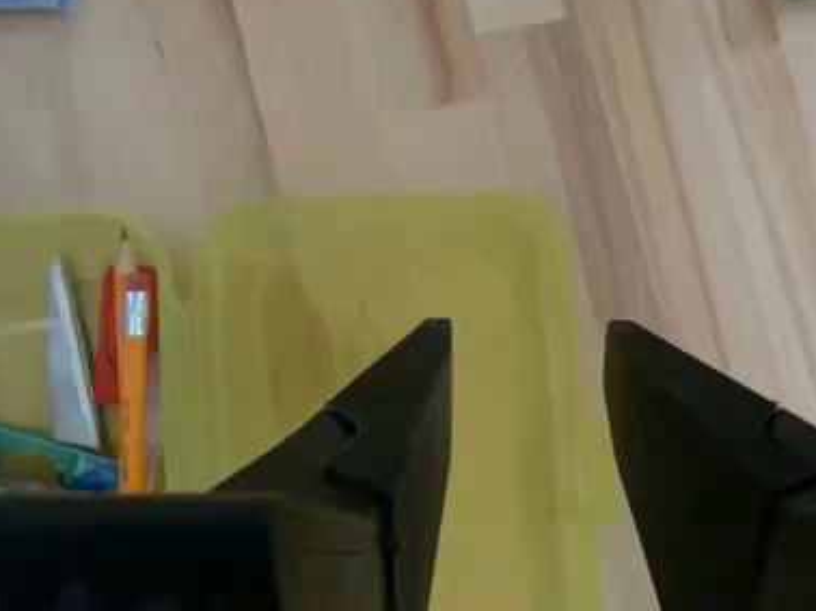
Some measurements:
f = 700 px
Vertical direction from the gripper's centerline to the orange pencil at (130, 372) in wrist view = Down
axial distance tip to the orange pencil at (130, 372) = 12.6 cm
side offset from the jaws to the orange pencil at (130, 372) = Left by 13.6 cm
